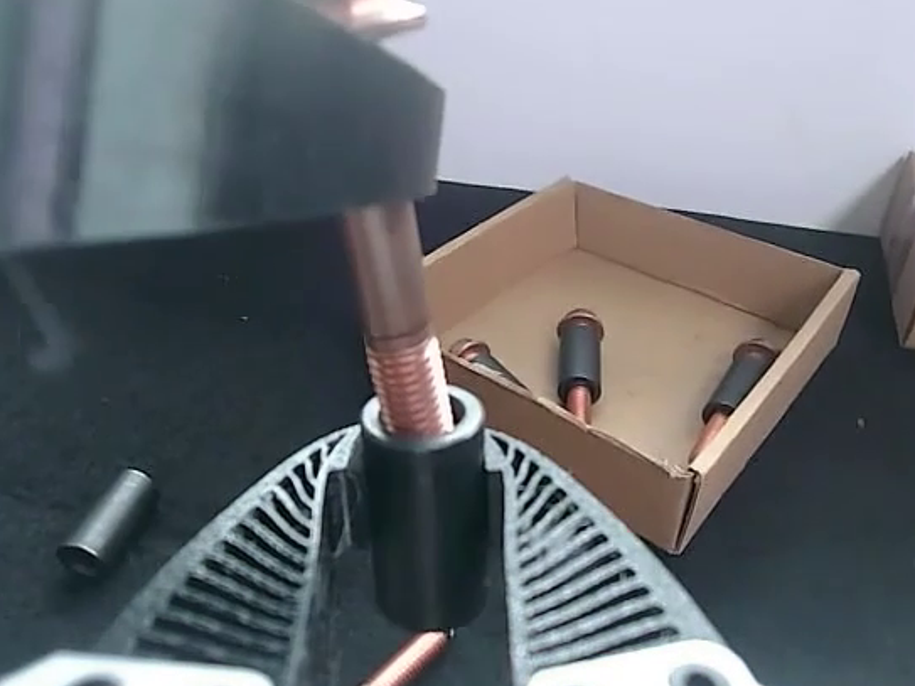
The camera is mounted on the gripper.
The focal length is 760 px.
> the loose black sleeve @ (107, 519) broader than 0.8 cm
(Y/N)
Y
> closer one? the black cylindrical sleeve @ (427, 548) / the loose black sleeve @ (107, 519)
the black cylindrical sleeve
